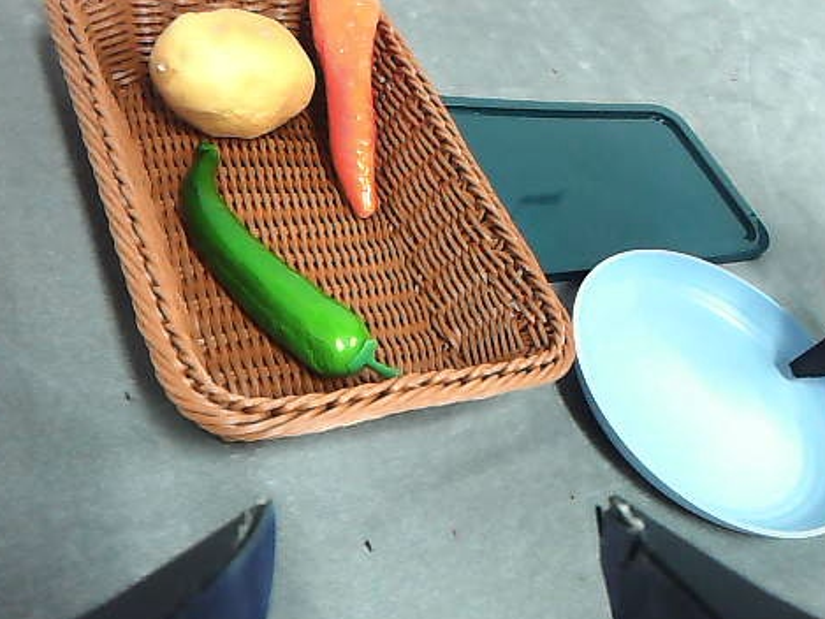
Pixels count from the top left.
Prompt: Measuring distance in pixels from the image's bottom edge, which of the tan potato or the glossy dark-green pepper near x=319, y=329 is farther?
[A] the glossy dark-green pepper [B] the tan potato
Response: [B] the tan potato

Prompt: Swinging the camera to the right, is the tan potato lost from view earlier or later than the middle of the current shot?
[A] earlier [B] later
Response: [A] earlier

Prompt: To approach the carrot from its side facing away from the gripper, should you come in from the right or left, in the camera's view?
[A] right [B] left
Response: [B] left

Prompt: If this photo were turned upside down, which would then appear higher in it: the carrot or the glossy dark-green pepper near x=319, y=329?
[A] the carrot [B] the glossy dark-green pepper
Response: [B] the glossy dark-green pepper

